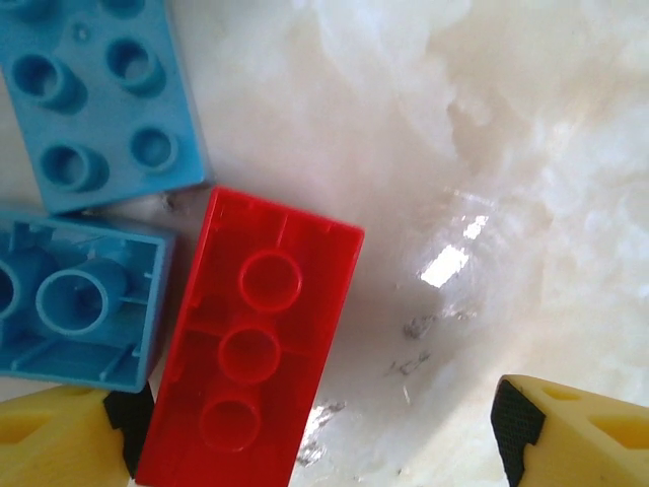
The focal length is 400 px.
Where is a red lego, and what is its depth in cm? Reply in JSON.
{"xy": [274, 268], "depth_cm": 8.3}
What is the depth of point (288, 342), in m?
0.085
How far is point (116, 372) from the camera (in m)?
0.083
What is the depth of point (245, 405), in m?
0.084
